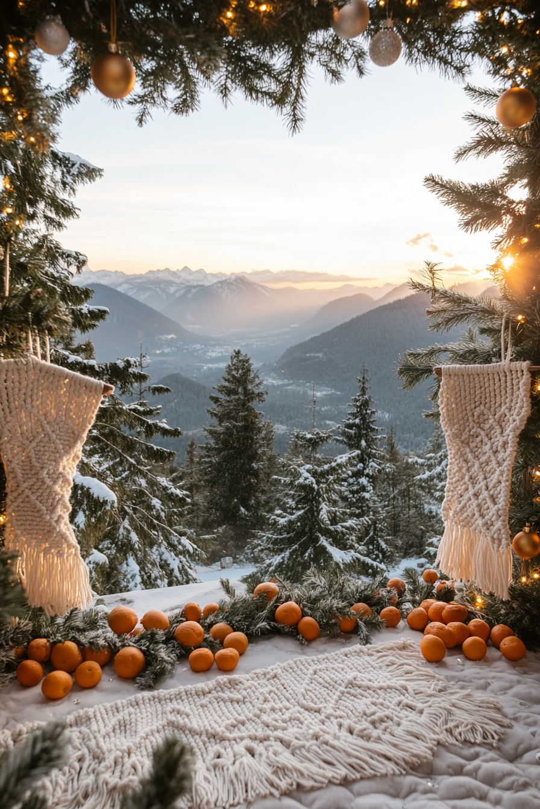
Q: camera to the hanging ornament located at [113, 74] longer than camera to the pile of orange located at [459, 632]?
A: no
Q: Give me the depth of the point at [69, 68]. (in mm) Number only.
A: 1083
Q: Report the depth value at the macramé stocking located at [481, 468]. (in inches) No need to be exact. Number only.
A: 50
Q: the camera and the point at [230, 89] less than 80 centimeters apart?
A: no
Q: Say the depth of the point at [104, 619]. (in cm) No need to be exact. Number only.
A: 138
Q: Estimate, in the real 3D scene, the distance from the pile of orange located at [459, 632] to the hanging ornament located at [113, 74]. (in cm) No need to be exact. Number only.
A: 148
